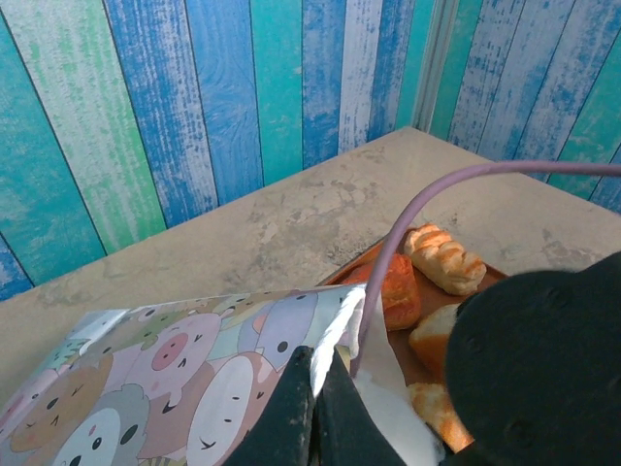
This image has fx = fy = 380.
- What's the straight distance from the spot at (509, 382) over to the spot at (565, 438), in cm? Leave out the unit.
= 1.8
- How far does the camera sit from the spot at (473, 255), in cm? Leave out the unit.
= 48.6
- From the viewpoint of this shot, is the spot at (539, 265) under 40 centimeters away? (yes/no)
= No
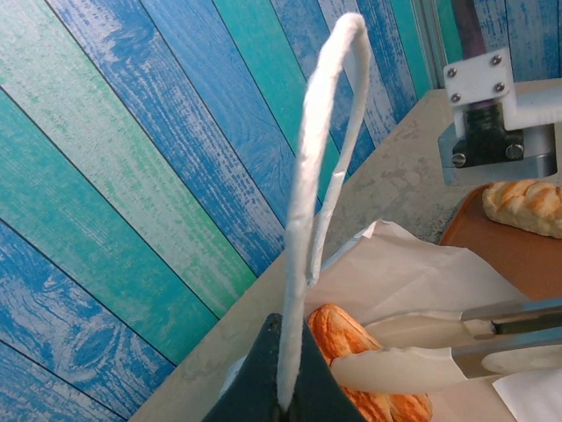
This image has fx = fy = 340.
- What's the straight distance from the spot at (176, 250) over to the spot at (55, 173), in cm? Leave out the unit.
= 18.5
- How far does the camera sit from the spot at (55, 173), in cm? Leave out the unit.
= 40.2
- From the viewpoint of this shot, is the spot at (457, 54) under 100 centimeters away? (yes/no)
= Yes
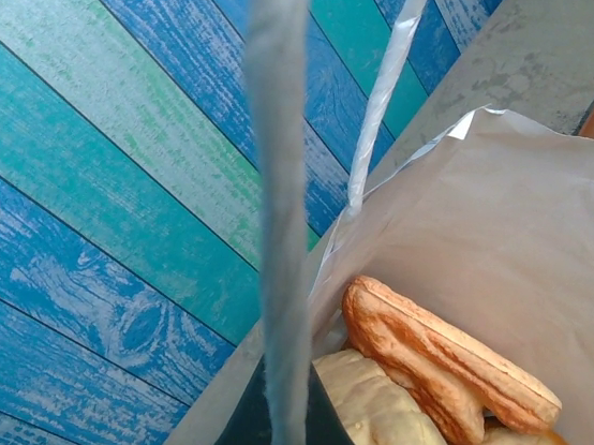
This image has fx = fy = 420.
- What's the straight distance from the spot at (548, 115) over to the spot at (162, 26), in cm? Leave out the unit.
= 43.3
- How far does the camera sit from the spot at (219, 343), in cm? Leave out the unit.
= 54.3
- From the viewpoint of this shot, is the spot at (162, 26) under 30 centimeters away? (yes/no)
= No
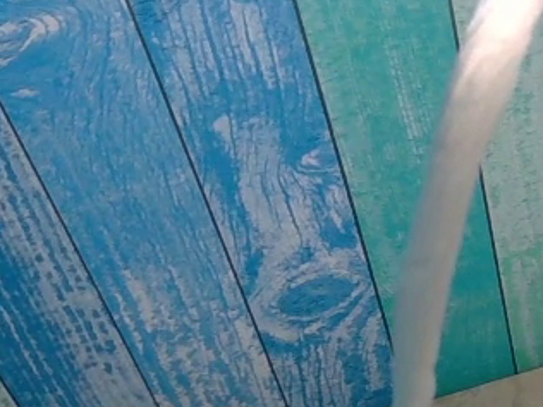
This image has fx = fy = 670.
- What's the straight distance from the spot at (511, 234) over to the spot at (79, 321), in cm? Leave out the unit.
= 32.4
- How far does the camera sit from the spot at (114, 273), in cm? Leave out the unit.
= 49.6
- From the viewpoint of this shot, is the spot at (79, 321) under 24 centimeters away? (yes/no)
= No
